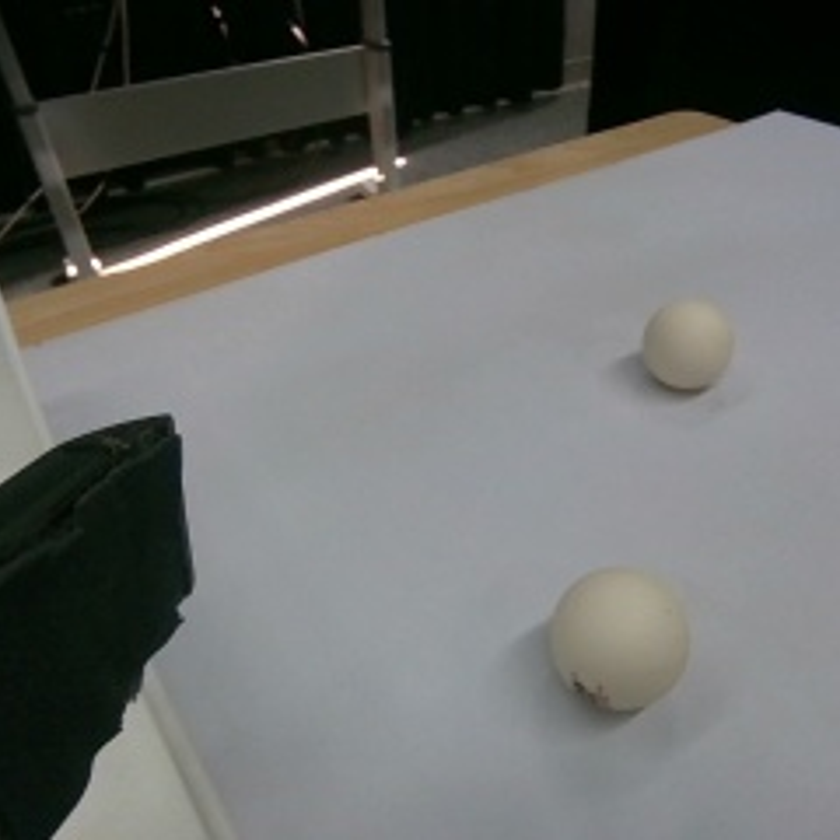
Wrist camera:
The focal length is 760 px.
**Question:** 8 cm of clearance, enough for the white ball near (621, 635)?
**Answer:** yes

